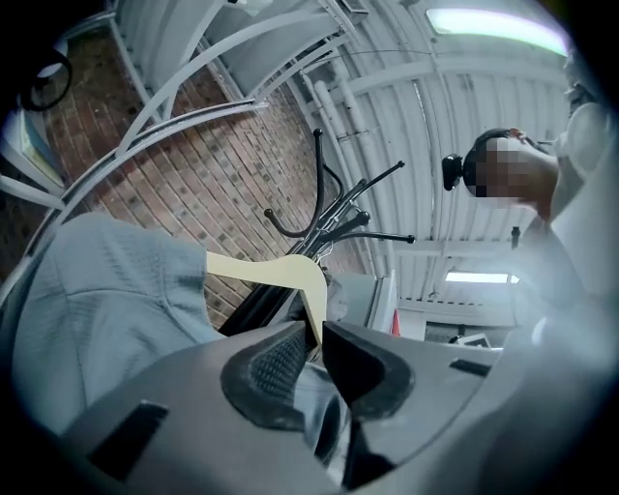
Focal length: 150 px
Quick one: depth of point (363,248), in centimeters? 192.8 centimeters
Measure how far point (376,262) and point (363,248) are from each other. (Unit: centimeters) 30.3 centimeters
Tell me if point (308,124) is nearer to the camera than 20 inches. nope
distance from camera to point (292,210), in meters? 0.950 meters
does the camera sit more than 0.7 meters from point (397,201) yep
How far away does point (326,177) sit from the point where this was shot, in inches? 50.3 inches
